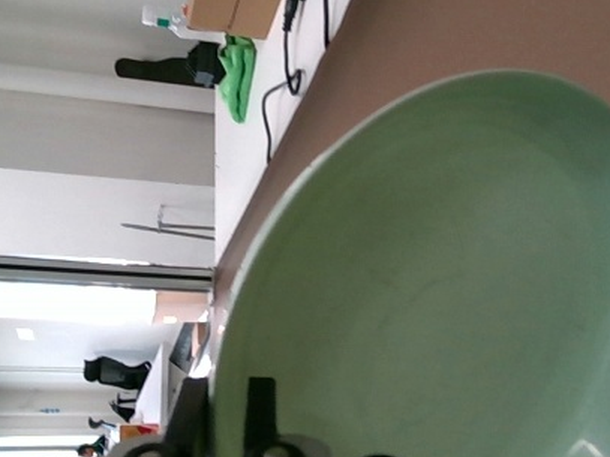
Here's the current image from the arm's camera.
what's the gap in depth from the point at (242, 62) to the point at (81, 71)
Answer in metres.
Approximately 1.625m
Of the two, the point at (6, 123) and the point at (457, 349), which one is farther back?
The point at (6, 123)
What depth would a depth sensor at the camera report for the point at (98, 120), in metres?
Approximately 2.610m
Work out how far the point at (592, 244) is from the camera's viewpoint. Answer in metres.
Approximately 0.195m
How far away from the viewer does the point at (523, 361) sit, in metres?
Approximately 0.206m
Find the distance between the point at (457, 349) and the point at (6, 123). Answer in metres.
Approximately 2.707m
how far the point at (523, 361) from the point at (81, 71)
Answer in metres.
Approximately 2.745m
